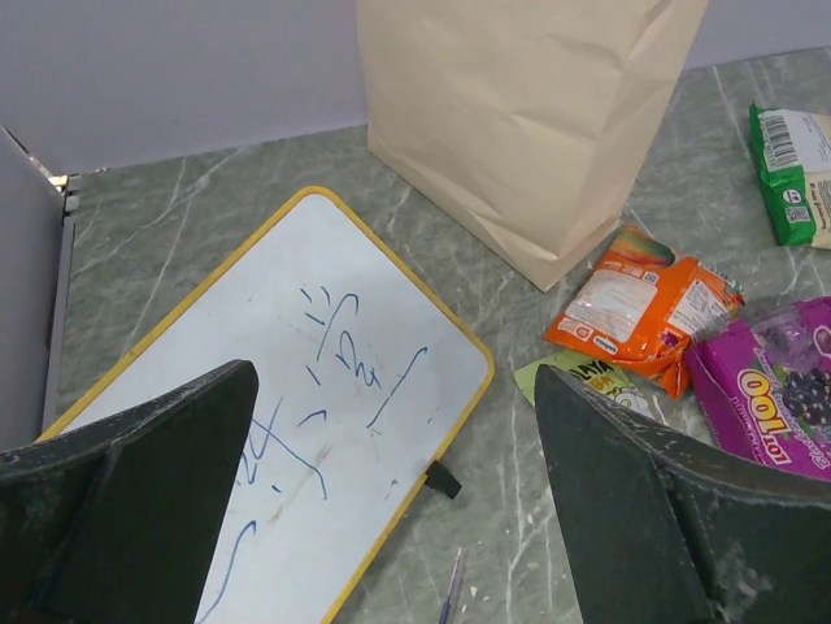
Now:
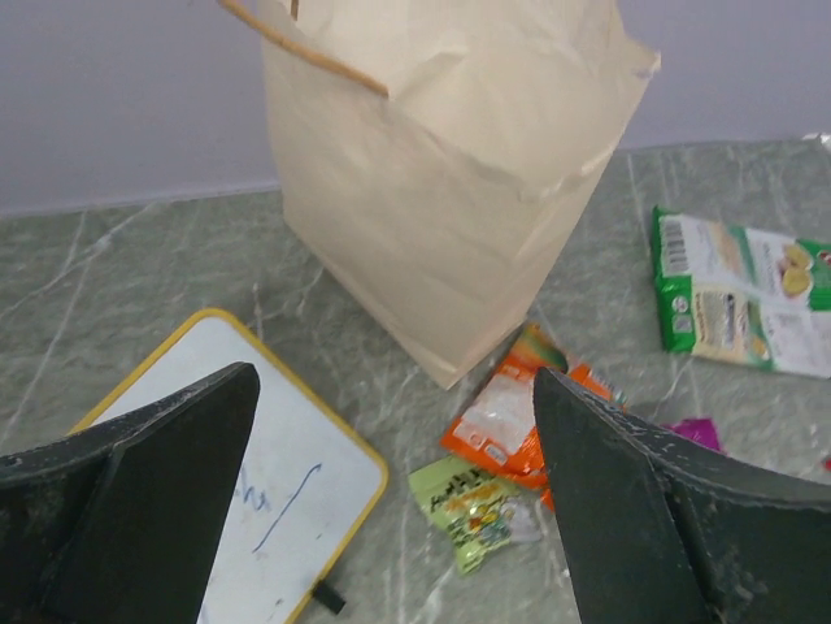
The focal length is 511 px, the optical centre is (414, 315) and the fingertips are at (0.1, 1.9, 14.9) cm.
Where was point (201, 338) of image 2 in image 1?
[302, 220]
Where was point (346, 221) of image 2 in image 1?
[440, 92]
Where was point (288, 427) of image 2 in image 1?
[393, 307]
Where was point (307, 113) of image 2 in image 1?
out of view
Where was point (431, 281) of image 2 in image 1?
[533, 131]
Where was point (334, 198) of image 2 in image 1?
[428, 67]
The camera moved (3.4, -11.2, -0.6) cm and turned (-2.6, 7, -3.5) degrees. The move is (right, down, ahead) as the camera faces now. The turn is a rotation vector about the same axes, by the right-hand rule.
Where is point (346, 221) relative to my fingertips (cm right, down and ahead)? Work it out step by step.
Same point in image 1: (440, 92)
Lens distortion: small
Without the rotation = (440, 92) rotated by (2.6, -7, 3.5) degrees = (392, 64)
Shift in y = 64 - 221 = -157 px
Pixels from centre = 64 - 315 = -251 px
Depth = (focal length × move down - pixels from centre × move ahead) / shift = (511 × (-11.2) - (-251) × (-0.6)) / (-157) = (-5723.2 - 150.6) / (-157) = -5873.8 / (-157) = 37.4 cm
Right of the camera = (x - centre x) × depth / focal length = (346 - 414) × 37.4 / 511 = -5.0 cm
Down from the camera = (y - centre y) × depth / focal length = (221 - 315) × 37.4 / 511 = -6.9 cm
Offset = (right, down, depth) - fingertips = (-5.0, -6.9, 37.4) - (0.1, 1.9, 14.9) = (-5.1, -8.8, 22.5) cm
Between the fingers? no
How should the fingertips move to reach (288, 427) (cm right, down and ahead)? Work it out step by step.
Same point in image 1: (393, 307)
Lens distortion: small
Without the rotation = (393, 307) rotated by (2.6, -7, 3.5) degrees = (331, 280)
Shift in y = 280 - 427 = -147 px
Pixels from centre = 280 - 315 = -35 px
Depth = (focal length × move down - pixels from centre × move ahead) / shift = (511 × (-11.2) - (-35) × (-0.6)) / (-147) = (-5723.2 - 21) / (-147) = -5744.2 / (-147) = 39.1 cm
Right of the camera = (x - centre x) × depth / focal length = (288 - 414) × 39.1 / 511 = -9.6 cm
Down from the camera = (y - centre y) × depth / focal length = (427 - 315) × 39.1 / 511 = 8.6 cm
Offset = (right, down, depth) - fingertips = (-9.6, 8.6, 39.1) - (0.1, 1.9, 14.9) = (-9.7, 6.7, 24.2) cm
Between the fingers? no
